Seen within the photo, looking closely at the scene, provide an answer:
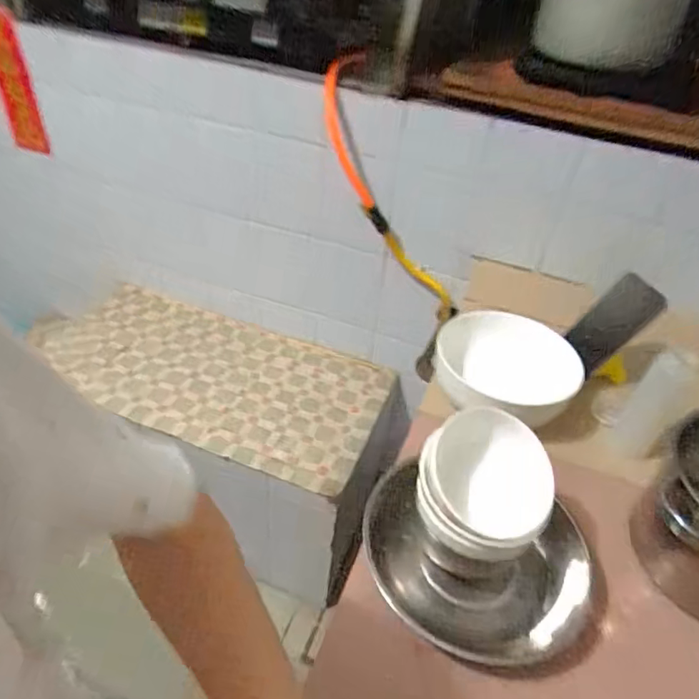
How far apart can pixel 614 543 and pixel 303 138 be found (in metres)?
0.85

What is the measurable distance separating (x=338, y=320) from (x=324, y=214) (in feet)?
0.85

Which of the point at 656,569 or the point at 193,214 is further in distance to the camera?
the point at 193,214

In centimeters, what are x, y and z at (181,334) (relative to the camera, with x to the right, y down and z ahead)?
(-43.1, -3.9, 136.5)

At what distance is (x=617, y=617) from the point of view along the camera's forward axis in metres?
0.57

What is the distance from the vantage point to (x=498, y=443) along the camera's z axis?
20.24 inches

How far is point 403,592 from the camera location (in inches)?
20.47

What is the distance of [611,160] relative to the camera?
32.98 inches

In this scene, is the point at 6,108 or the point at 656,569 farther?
the point at 6,108

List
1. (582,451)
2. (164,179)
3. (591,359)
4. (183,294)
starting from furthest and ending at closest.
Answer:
(183,294) → (164,179) → (591,359) → (582,451)

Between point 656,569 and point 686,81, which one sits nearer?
point 656,569

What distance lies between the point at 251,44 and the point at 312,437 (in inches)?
29.60

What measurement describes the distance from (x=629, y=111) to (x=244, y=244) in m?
0.82

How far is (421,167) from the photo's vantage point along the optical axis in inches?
42.19

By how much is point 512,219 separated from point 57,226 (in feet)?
3.73

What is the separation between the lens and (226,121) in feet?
3.59

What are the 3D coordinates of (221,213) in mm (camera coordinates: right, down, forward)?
(-300, -319, 1244)

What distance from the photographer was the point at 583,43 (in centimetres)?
73.1

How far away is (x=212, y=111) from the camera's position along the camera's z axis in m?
1.09

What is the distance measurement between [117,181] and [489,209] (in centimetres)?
88.5

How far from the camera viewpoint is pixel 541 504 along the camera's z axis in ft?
1.63

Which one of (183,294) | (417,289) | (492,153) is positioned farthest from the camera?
(183,294)

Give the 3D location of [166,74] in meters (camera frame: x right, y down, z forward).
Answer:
(-0.377, -0.568, 1.098)
